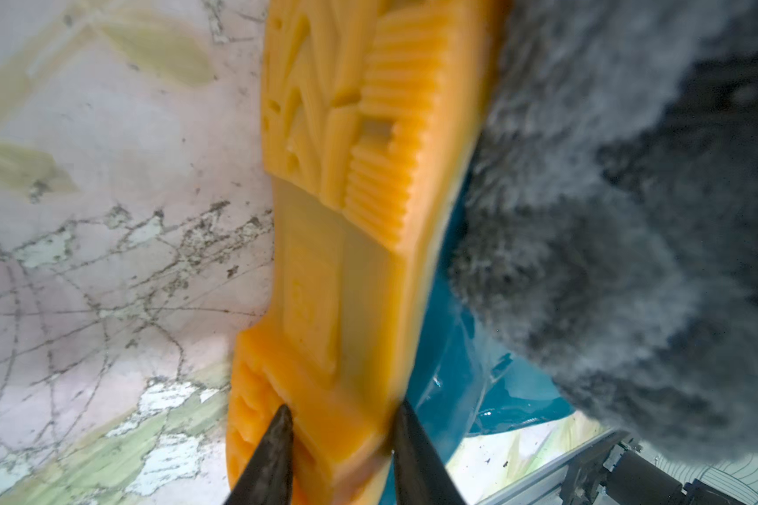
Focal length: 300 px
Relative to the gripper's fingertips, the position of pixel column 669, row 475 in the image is lower.
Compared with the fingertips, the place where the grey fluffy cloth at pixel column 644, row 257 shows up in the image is higher.
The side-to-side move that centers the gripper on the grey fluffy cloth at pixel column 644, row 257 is 5.2 centimetres right.
